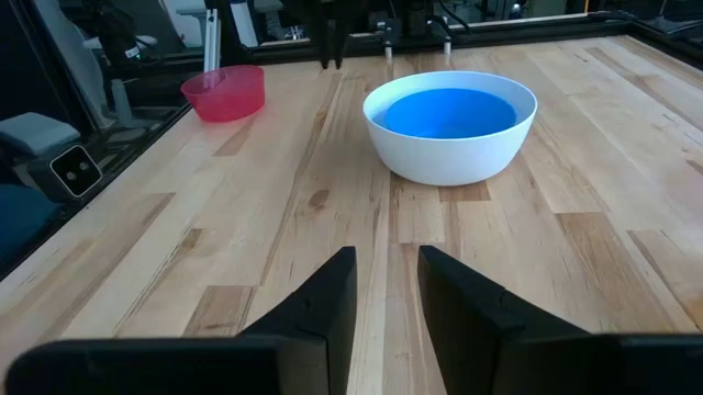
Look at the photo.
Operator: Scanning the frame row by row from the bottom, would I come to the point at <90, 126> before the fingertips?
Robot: No.
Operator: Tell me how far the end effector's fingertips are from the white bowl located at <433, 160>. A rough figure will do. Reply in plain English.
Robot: From the end effector fingertips to the white bowl located at <433, 160> it is 20 cm.
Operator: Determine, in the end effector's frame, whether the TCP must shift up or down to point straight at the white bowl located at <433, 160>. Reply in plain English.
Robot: For pointing at the white bowl located at <433, 160>, the required vertical shift in the tool frame is down.
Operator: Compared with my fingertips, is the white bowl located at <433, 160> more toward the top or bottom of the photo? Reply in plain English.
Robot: The white bowl located at <433, 160> is closer to the top edge than the fingertips.
